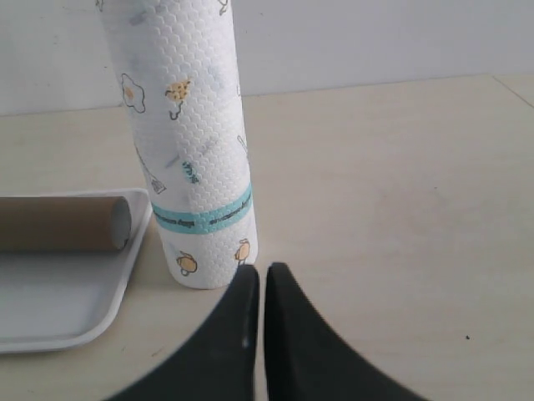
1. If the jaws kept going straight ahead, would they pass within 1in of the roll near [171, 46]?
No.
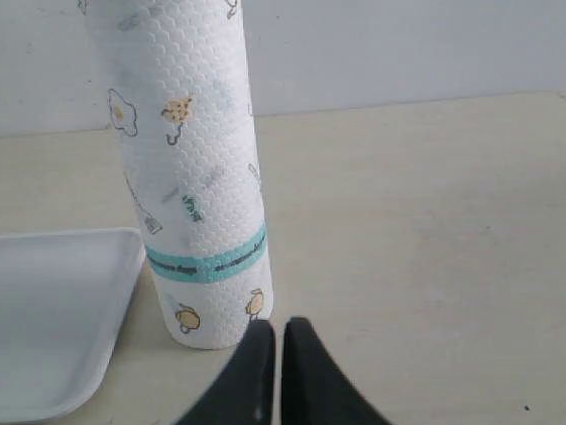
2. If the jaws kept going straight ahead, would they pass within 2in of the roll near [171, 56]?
No.
